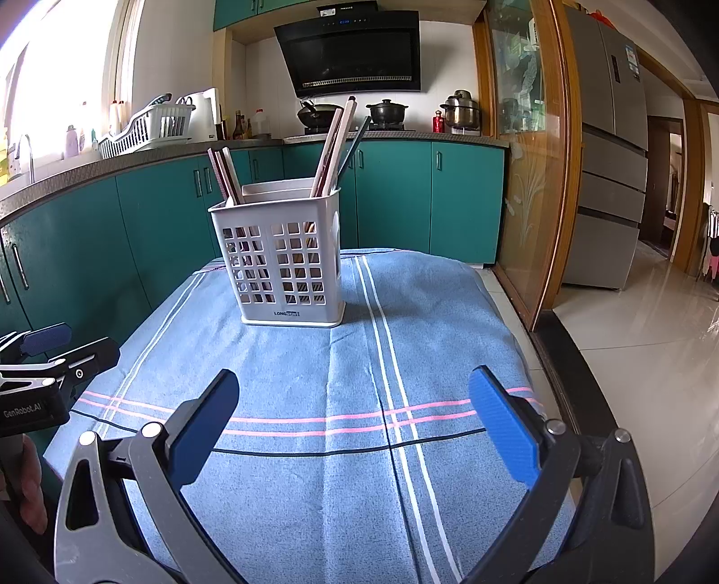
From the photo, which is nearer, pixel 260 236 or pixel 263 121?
pixel 260 236

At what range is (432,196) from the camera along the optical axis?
142.7 centimetres

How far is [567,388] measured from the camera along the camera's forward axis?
0.730 m

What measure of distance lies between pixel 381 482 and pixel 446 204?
4.906ft

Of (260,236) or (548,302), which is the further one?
(548,302)

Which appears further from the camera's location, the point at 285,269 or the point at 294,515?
the point at 285,269

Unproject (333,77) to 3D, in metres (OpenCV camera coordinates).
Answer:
(-0.152, -1.479, 1.485)

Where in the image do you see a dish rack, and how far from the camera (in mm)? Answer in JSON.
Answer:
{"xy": [148, 125], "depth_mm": 589}

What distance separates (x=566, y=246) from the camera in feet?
3.274

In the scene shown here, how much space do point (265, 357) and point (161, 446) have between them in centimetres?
24.4

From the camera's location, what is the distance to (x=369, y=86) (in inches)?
59.94

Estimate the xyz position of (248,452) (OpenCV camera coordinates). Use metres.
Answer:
(-0.088, 0.131, 0.186)

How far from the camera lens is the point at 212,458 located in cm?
17.5

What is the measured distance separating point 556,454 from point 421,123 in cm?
205.6

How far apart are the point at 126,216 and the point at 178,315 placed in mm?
442

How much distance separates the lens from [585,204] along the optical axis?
109.8 centimetres

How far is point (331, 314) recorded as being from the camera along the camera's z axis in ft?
1.080

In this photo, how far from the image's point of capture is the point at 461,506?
13.9cm
